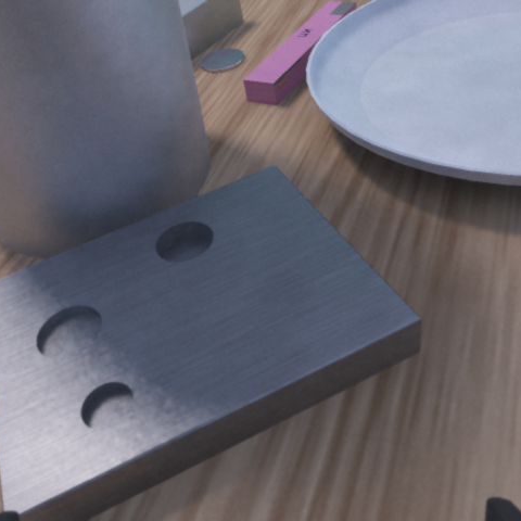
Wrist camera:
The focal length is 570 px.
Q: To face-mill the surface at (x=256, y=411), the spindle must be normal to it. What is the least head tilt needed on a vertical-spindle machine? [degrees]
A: 90°
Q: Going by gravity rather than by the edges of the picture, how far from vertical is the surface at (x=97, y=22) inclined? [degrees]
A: 2°
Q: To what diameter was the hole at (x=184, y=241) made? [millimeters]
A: 18 millimetres
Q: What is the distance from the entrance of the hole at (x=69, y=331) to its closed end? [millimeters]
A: 3 millimetres
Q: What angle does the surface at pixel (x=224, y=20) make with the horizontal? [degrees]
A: 90°
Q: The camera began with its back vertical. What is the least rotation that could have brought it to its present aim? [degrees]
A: 43°
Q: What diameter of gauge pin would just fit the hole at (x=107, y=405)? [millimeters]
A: 13 millimetres
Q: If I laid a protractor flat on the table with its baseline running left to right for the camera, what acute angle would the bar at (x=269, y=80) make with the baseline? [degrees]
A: 59°
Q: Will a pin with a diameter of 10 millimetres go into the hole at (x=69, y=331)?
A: yes
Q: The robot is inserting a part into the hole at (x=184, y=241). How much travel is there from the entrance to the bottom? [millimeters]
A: 6 millimetres
